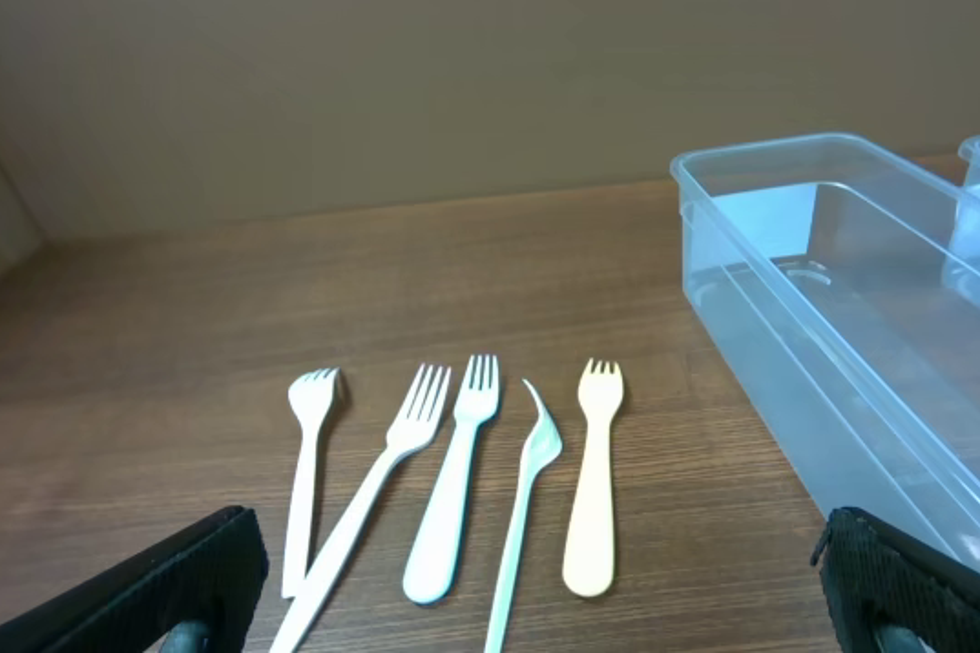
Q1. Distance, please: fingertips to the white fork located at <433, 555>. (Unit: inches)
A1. 7.8in

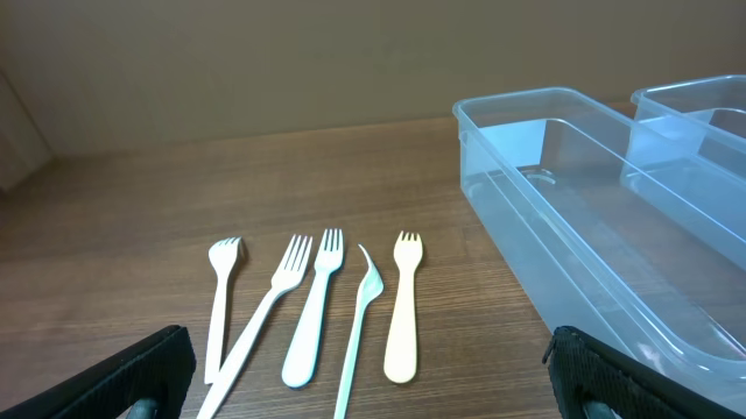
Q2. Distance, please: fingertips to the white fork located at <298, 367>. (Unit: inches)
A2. 7.7in

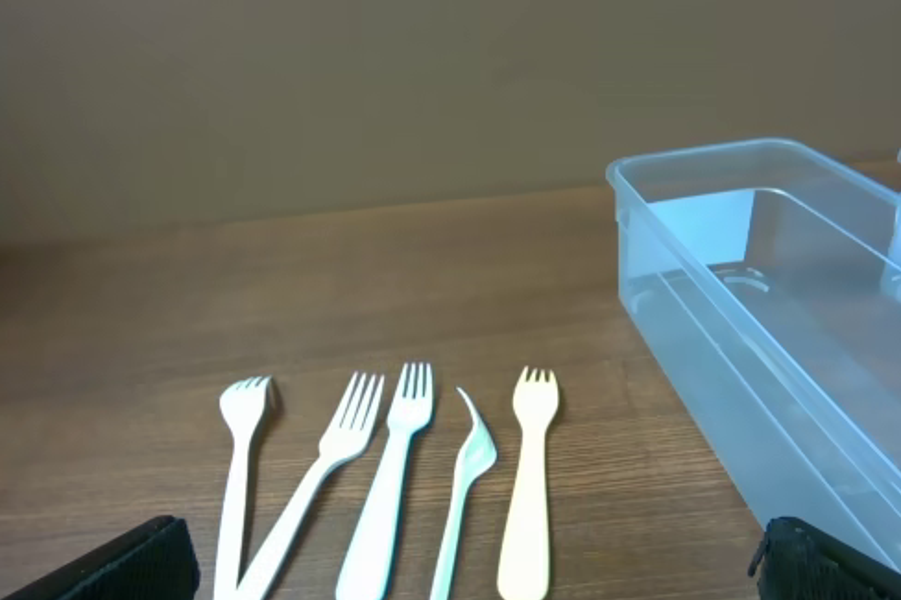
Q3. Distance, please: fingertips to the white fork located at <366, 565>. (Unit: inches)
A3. 7.8in

